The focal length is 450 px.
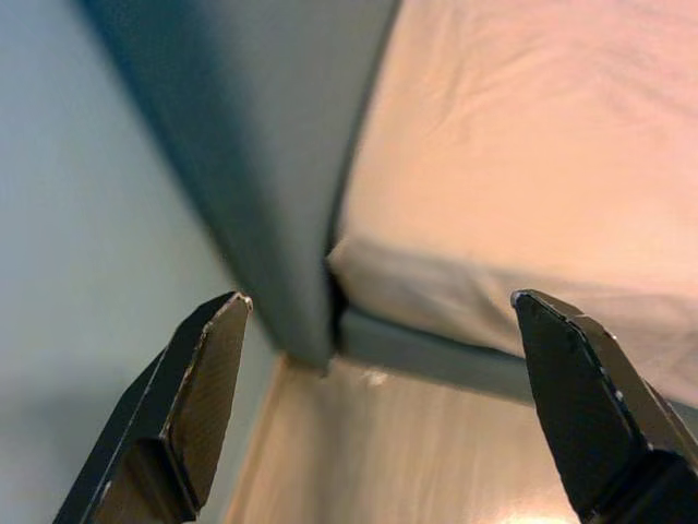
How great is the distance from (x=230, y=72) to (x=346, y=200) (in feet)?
0.91

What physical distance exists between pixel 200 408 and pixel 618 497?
0.07m

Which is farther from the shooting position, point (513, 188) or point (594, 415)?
point (513, 188)

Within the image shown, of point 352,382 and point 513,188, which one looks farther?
point 352,382

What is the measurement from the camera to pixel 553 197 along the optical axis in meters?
0.52

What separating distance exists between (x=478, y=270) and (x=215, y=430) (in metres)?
0.44

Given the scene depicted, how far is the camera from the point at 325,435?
31.58 inches

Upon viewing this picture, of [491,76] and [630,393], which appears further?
[491,76]

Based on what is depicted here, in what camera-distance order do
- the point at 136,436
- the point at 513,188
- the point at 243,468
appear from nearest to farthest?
the point at 136,436 → the point at 513,188 → the point at 243,468

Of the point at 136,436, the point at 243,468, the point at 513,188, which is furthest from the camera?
the point at 243,468

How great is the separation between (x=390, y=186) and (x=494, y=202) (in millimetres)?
123

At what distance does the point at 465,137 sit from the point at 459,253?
181 mm

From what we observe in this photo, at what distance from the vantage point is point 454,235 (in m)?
0.50

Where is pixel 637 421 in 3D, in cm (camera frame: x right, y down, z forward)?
(4.4, 2.5, 6.8)

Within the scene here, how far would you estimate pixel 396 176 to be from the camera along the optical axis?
1.811ft

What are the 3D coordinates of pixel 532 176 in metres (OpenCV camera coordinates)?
(0.218, -0.102, 0.536)

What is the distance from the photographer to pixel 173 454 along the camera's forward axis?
0.07 metres

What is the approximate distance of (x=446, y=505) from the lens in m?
0.71

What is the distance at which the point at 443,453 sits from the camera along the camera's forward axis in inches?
29.82

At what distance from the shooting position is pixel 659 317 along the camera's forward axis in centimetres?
43.5

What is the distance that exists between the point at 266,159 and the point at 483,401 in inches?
24.98

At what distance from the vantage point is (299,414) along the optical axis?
81.6cm

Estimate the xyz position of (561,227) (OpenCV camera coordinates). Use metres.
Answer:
(0.231, -0.036, 0.492)
